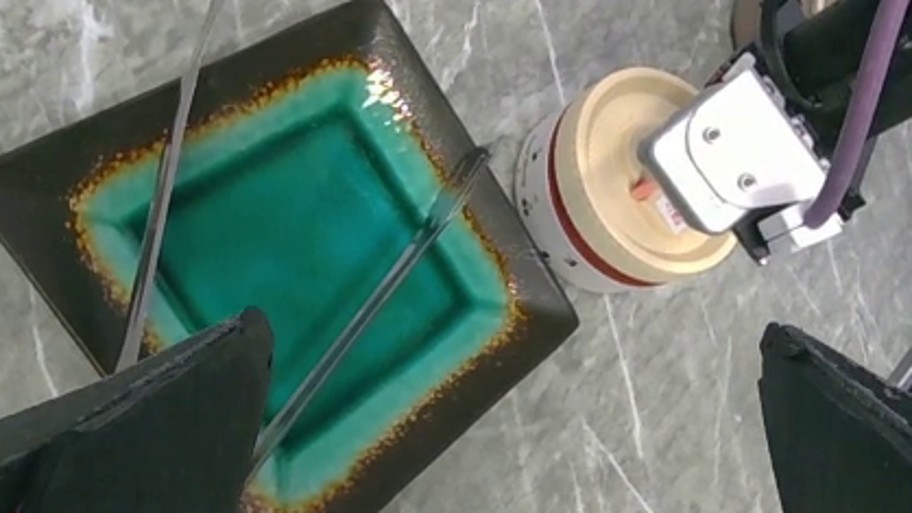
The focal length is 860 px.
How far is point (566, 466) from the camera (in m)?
0.47
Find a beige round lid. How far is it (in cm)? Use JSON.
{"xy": [633, 230], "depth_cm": 43.6}
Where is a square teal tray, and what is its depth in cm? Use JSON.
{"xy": [324, 138], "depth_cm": 41.2}
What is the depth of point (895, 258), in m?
0.68
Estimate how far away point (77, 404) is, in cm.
10.2
